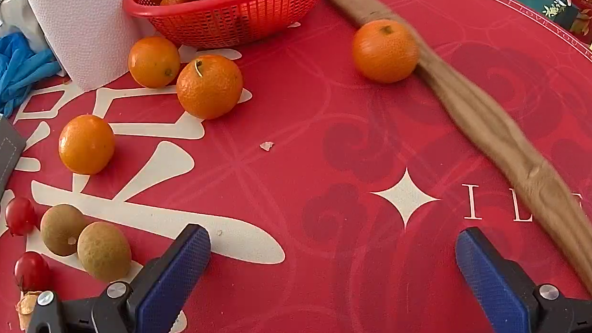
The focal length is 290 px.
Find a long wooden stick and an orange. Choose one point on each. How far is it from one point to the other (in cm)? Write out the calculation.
Long wooden stick: pixel (475, 113), depth ≈ 14.5 cm
Orange: pixel (385, 53), depth ≈ 14.7 cm
Offset across the image ≈ 5.8 cm
Depth offset = 14.7 − 14.5 = 0.2 cm
Straight-line distance = √(offset across the image² + depth offset²) = √(5.8² + 0.2²) = 5.8 cm
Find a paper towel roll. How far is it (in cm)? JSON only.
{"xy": [107, 29], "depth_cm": 15.0}
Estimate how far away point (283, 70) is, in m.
0.17
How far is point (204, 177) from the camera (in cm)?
13.0
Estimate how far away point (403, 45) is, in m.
0.15
